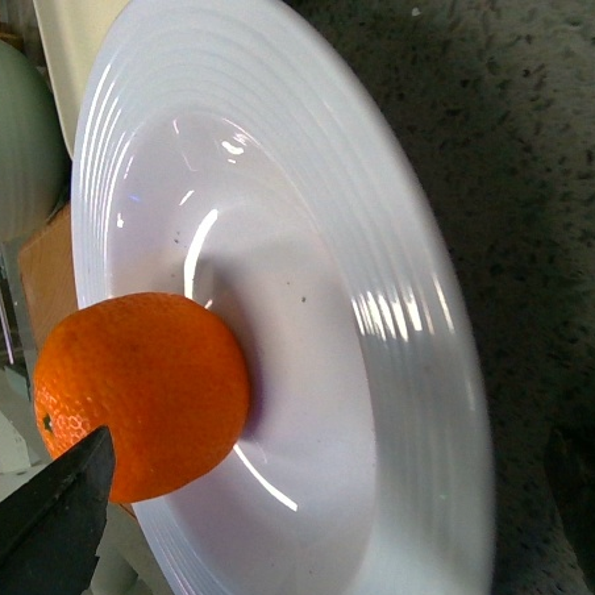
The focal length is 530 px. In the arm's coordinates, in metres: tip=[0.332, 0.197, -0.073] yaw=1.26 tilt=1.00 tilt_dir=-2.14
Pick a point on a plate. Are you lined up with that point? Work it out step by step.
Plate: pixel (244, 181)
Where the gripper would land if it went straight down: (442, 396)
Error right in the picture: about -0.072 m
Error up in the picture: about 0.044 m
Picture right, in the arm's axes = (cos(yaw), sin(yaw)) = (cos(1.26), sin(1.26)) = (0.306, 0.952)
Picture up, in the arm's axes = (-sin(yaw), cos(yaw)) = (-0.952, 0.306)
Move = error right * picture right + error up * picture up = -0.072 * (0.306, 0.952) + 0.044 * (-0.952, 0.306) = (-0.064, -0.055) m
New position = tip + move = (0.332, 0.197) + (-0.064, -0.055) = (0.268, 0.142) m
Length of the move = sqrt((-0.064)^2 + (-0.055)^2) = 0.084 m
Lined up (within 0.02 m)? 0.084 >= 0.02, so no
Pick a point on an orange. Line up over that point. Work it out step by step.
Orange: pixel (148, 367)
Where the gripper would land if it went straight down: (442, 396)
Error right in the picture: about -0.073 m
Error up in the picture: about -0.010 m, after correcting for the viewing angle (in raw pixels, the point is above the landing spot)
Picture right, in the arm's axes = (cos(yaw), sin(yaw)) = (cos(1.26), sin(1.26)) = (0.306, 0.952)
Picture up, in the arm's axes = (-sin(yaw), cos(yaw)) = (-0.952, 0.306)
Move = error right * picture right + error up * picture up = -0.073 * (0.306, 0.952) + (-0.010) * (-0.952, 0.306) = (-0.013, -0.073) m
New position = tip + move = (0.332, 0.197) + (-0.013, -0.073) = (0.319, 0.124) m
Length of the move = sqrt((-0.013)^2 + (-0.073)^2) = 0.074 m
Lined up to begin with (within 0.02 m)? 0.074 >= 0.02, so no
